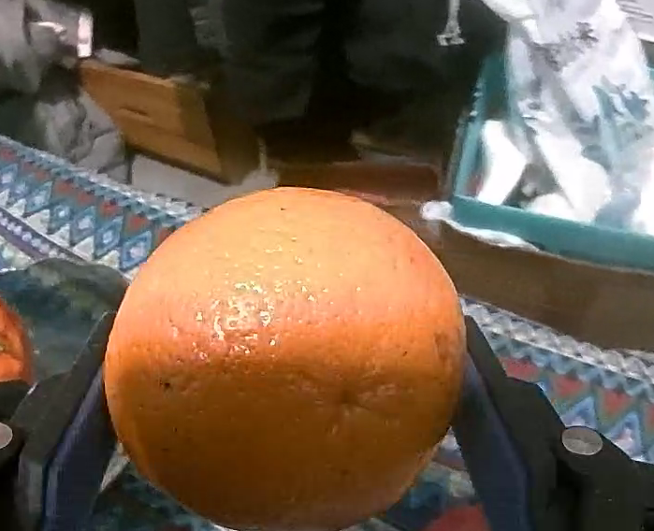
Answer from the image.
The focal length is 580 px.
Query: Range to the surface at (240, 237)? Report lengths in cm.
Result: 8.7 cm
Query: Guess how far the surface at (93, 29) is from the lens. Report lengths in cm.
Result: 101.4 cm
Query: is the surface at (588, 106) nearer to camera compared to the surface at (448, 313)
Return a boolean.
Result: False
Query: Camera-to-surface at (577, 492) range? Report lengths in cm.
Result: 7.0 cm
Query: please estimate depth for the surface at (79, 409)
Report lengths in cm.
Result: 8.5 cm
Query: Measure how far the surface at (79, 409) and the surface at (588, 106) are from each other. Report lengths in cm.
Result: 54.7 cm
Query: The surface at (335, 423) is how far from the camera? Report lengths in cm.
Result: 8.0 cm
